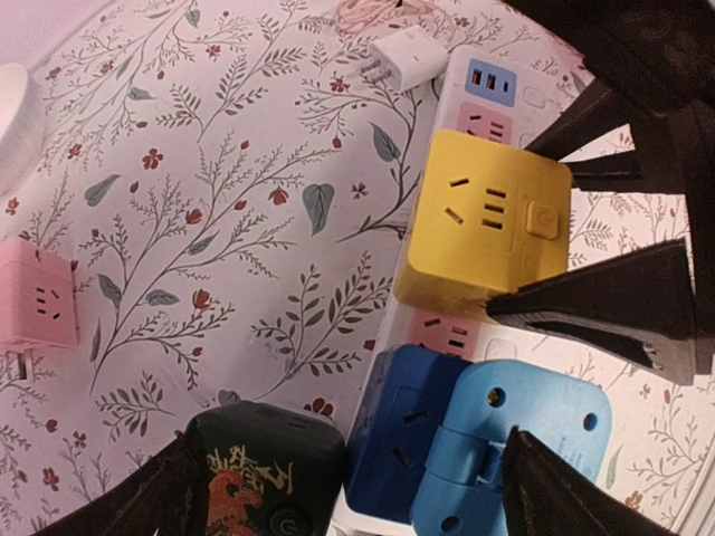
Would you say the dark blue cube adapter at pixel (408, 429) or the light blue plug at pixel (527, 393) is closer to the gripper's fingertips? Return JSON.
=> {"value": "dark blue cube adapter"}
In this gripper-camera shot, is the black cube adapter at pixel (274, 469) positioned more than 2 centimeters from the fingertips, measured point to point? Return JSON.
=> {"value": true}
